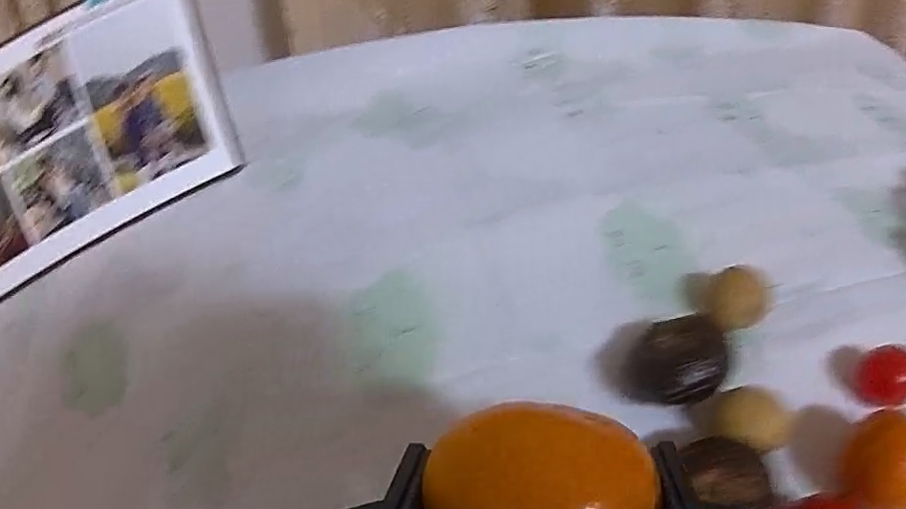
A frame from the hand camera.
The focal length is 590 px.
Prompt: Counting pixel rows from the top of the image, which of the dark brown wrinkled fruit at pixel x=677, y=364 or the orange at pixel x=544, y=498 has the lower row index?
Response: The dark brown wrinkled fruit

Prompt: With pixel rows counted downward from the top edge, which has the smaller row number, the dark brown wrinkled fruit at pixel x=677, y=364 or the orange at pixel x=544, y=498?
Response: The dark brown wrinkled fruit

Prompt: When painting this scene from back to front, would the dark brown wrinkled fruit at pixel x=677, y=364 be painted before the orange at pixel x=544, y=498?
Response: Yes

